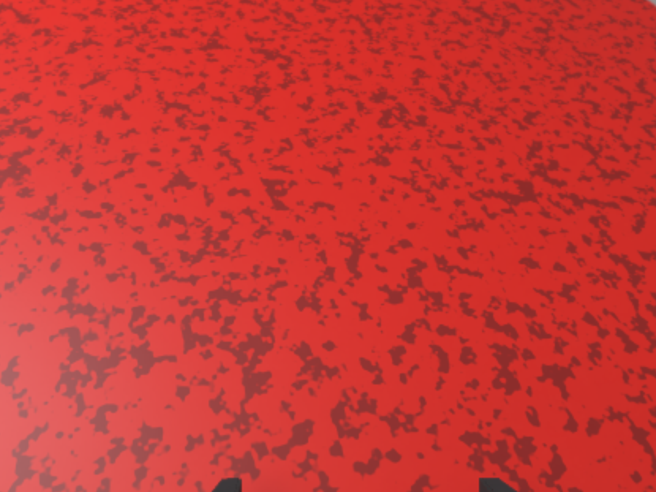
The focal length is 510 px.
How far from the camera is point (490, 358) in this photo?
201 millimetres

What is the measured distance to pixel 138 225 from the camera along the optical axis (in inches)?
8.49

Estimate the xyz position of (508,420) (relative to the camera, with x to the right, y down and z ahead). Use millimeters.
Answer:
(63, 61, 186)

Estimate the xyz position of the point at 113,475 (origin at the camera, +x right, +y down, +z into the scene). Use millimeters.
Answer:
(-67, 71, 154)

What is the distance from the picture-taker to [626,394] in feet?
0.655

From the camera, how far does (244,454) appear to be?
16.4 centimetres

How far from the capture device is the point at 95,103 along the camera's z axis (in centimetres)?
26.0

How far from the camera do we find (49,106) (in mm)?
254

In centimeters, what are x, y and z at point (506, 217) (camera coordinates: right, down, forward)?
(8.4, -1.3, 25.0)

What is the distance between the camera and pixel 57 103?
257mm

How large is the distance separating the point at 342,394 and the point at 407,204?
0.332 feet

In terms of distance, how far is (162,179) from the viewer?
0.234 meters

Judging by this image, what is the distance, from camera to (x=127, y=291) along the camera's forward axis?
7.67 inches
